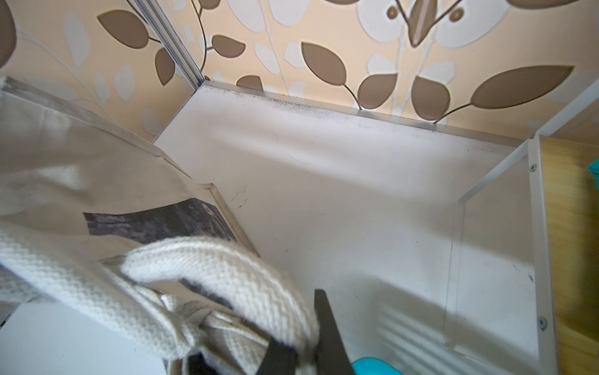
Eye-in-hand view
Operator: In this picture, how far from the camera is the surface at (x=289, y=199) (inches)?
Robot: Roughly 15.9 inches from the viewpoint.
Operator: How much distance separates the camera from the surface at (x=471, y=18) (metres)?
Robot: Approximately 0.295 metres.
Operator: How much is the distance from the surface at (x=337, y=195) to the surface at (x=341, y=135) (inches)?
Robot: Estimated: 5.3 inches.
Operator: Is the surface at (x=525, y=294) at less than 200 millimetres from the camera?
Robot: No.
